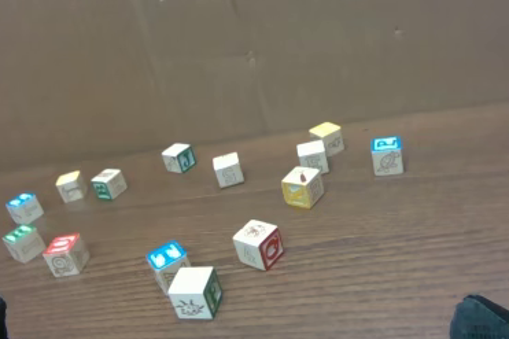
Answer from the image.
Operator: how far do I still have to push forward to be even with the yellow cube seen at (303, 183)
Tell me briefly.
Robot: Something like 32.3 cm.
Operator: how much left or right till im lined up with the yellow cube seen at (303, 183)
Tell me briefly.
Robot: I'd say 6.2 cm to the right.
